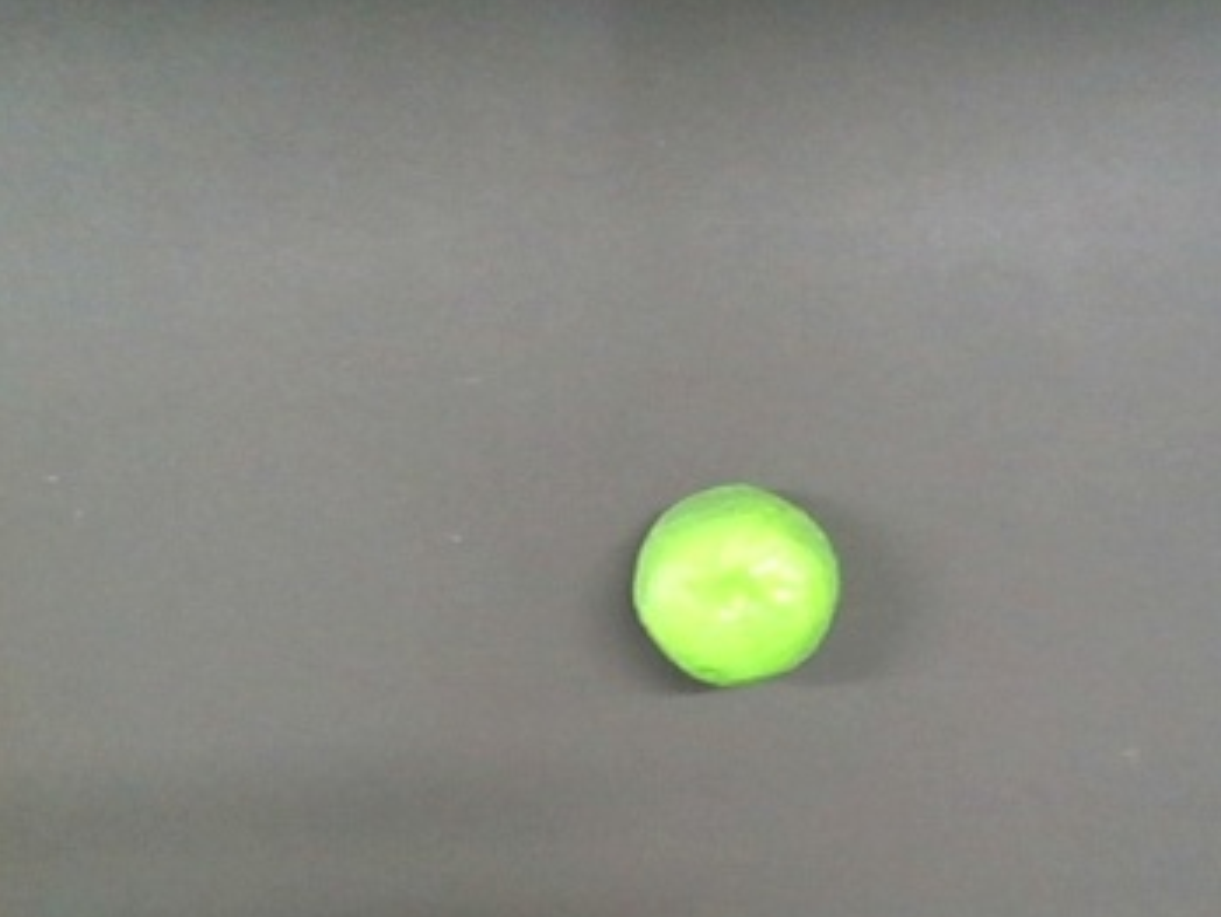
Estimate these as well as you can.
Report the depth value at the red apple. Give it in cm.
I don't see any red apple in this image.
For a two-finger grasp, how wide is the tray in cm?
I can't find the tray in this picture.
